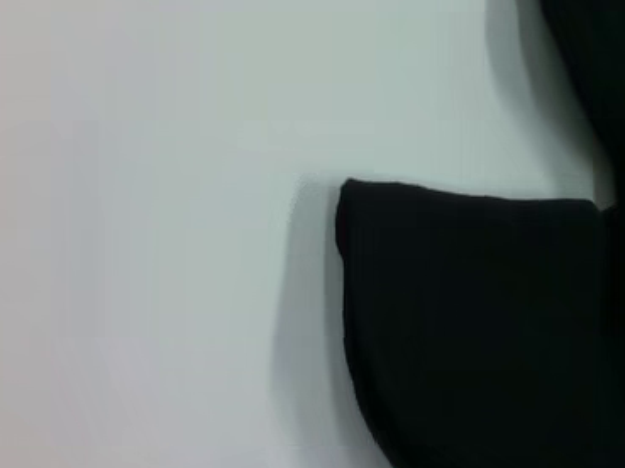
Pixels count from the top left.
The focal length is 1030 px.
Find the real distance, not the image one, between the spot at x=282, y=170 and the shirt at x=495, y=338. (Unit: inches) Looks like 2.4 inches.
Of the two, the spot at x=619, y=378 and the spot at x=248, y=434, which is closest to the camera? Pretty sure it's the spot at x=248, y=434.
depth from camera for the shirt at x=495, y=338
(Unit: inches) I'd estimate 9.1 inches.
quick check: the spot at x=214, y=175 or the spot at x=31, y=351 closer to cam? The spot at x=31, y=351, by the look of it.
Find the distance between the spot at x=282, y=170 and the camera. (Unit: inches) Around 9.1 inches.
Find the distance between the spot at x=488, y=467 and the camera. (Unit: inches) Around 8.5 inches.
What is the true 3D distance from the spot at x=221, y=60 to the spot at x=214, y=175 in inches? Straight line: 1.2 inches.
